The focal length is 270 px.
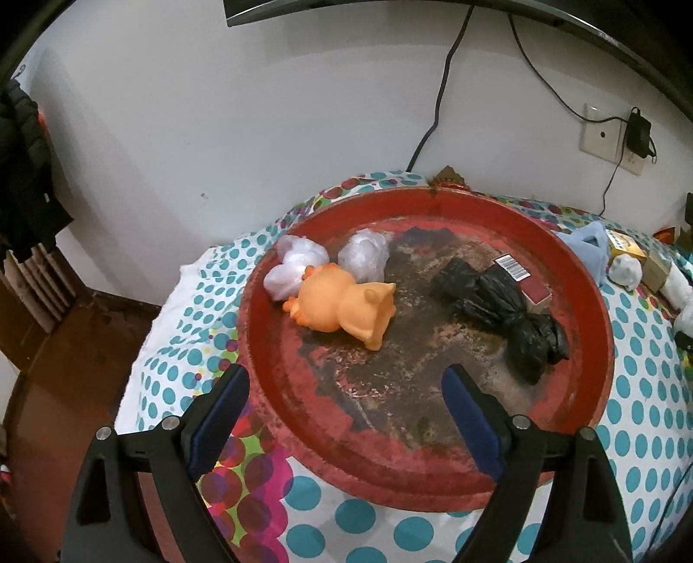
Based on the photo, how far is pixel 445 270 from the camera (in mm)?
237

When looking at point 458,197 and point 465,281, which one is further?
point 458,197

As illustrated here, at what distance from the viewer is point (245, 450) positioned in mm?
155

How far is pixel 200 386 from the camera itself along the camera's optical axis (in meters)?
0.304

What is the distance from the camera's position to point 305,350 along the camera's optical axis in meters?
0.210

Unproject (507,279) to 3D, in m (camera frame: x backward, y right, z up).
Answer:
(-0.193, 0.135, 0.013)

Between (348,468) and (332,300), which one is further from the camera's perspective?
(332,300)

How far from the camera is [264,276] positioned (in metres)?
0.229

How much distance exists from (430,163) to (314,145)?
19.2cm

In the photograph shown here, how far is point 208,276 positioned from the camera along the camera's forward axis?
52.4cm

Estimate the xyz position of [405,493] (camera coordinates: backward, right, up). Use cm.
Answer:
(-10.0, 2.9, -9.6)

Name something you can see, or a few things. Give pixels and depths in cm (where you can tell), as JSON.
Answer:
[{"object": "small red box", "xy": [526, 284], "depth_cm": 19.2}, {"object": "orange rubber toy", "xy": [342, 305], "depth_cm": 18.6}, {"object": "knotted black bag", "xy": [507, 312], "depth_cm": 18.3}, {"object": "round red tray", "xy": [602, 347]}]

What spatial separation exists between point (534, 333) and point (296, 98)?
436 millimetres

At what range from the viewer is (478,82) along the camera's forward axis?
0.251m

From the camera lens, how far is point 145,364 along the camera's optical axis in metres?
0.348

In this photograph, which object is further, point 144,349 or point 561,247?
point 144,349

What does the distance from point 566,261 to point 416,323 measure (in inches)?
7.06

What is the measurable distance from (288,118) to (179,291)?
41.6 centimetres
